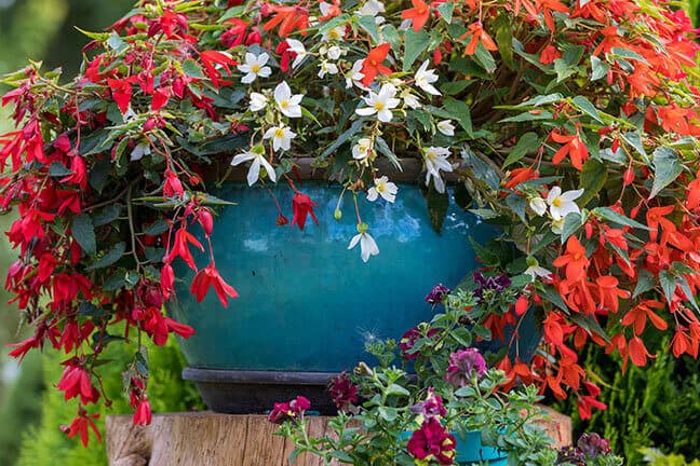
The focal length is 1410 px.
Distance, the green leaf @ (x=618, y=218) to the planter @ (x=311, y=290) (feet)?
1.0
